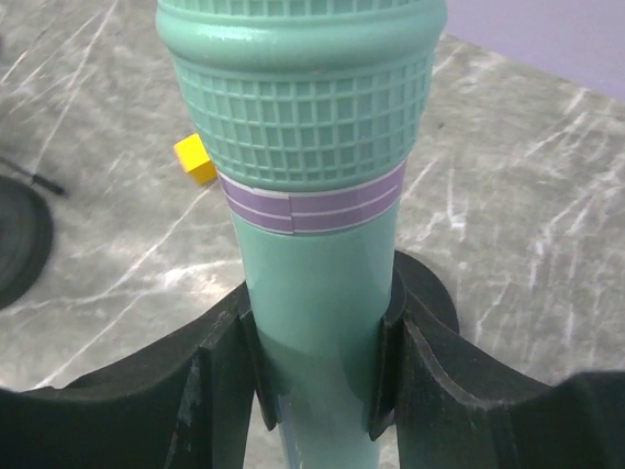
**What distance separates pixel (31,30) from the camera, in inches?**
17.1 in from the camera.

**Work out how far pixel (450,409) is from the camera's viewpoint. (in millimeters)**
Pixel (450,409) sits about 61 mm away.

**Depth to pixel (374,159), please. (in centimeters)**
Close to 7.8 cm.

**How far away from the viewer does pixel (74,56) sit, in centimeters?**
Around 42.0 cm.

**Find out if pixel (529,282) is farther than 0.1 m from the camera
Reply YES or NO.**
YES.

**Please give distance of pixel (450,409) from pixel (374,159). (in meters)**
That's roughly 0.040 m.

